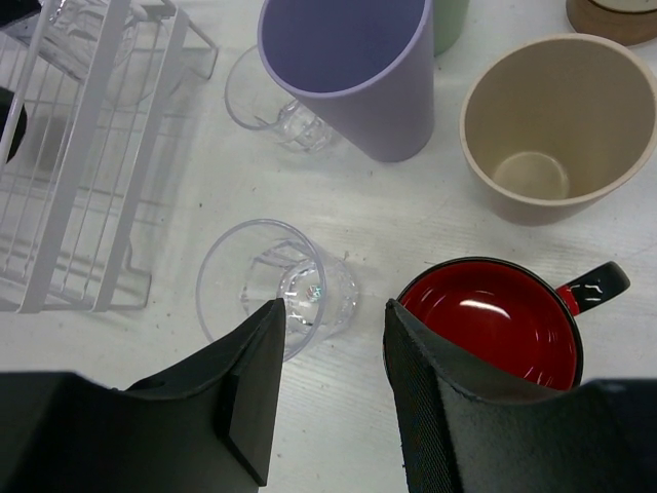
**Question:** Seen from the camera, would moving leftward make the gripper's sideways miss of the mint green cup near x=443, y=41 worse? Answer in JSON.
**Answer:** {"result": "yes"}

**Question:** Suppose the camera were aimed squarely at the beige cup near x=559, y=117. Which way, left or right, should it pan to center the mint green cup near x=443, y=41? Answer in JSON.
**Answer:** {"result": "left"}

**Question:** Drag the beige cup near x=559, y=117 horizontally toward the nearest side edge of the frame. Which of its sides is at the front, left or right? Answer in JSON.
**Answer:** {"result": "right"}

